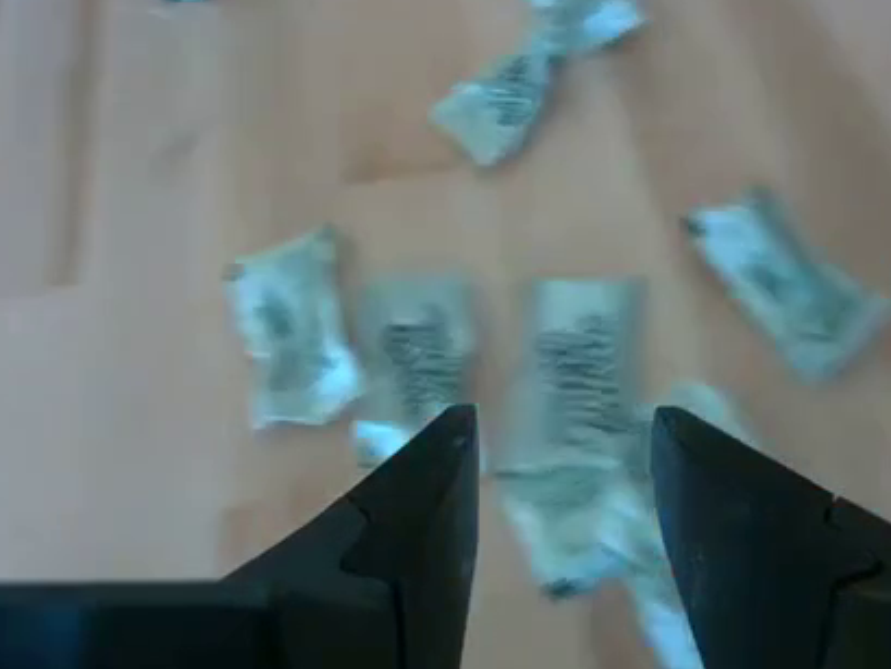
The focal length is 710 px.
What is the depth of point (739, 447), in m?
0.09
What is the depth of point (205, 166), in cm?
23.1
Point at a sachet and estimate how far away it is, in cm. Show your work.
Pixel: (567, 386)
Endpoints: (553, 595), (583, 279)
Size in pixels = sqrt((583 - 553)**2 + (595 - 279)**2) = 317 px
Real size ~ 8.2 cm
Distance from the camera = focal length * real size / size in pixels = 710 * 8.2 / 317 = 18.4 cm
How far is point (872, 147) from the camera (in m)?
0.21
